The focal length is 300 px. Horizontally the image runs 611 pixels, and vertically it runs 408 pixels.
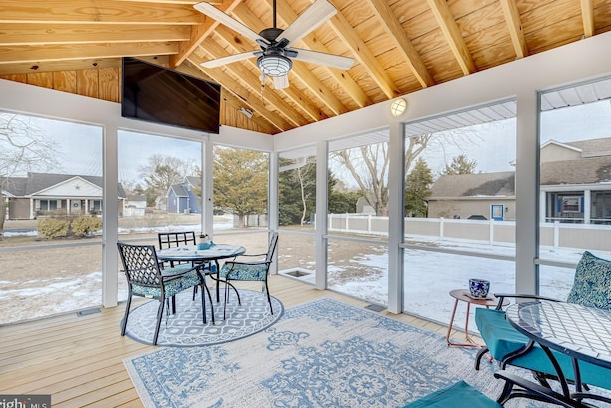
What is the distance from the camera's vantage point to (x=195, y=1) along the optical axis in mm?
2735

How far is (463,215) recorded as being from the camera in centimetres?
341

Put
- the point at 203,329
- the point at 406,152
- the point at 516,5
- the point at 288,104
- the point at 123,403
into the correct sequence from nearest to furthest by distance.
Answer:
1. the point at 123,403
2. the point at 516,5
3. the point at 203,329
4. the point at 406,152
5. the point at 288,104

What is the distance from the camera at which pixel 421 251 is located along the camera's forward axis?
3686 mm

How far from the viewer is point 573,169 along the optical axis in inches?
106

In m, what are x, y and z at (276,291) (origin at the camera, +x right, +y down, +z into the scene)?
(-0.45, 1.37, 4.65)

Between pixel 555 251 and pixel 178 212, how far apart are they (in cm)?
468

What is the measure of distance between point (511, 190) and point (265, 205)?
3994mm

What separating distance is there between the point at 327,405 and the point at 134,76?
4168 mm

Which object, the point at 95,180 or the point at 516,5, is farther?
the point at 95,180

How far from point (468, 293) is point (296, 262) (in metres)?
3.25

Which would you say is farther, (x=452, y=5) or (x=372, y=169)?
(x=372, y=169)

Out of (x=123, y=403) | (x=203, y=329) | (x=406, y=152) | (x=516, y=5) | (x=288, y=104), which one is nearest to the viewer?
(x=123, y=403)

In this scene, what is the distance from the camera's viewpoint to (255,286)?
4922mm

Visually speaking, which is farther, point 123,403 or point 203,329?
point 203,329

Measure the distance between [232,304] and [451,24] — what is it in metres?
4.00

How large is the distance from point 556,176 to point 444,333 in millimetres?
1891

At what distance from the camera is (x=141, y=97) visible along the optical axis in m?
3.86

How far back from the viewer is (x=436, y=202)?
3611 mm

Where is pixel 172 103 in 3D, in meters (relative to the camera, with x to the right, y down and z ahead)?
(-1.87, -1.41, 4.16)

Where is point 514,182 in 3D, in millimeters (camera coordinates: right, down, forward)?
(2091, -214, 2994)

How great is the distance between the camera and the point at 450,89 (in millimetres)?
3352

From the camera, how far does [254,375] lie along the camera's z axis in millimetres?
2394
